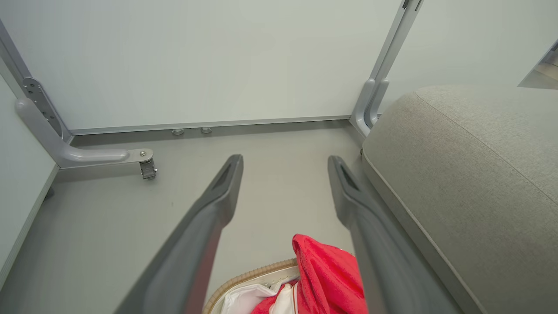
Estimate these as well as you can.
Question: Am I right that the surface at (465,172) is closer to the camera than the surface at (136,43), or not? Yes or no?
Answer: Yes.

Question: Am I right that the surface at (330,46) is closer to the camera than the surface at (237,258), or not? Yes or no?
Answer: No.

Question: Am I right that the surface at (484,229) is closer to the camera than the surface at (248,76), or not? Yes or no?
Answer: Yes.

Question: Give me the depth of the surface at (341,40). No need to be exact. Tell me briefly.
Answer: The surface at (341,40) sits about 64 centimeters away.

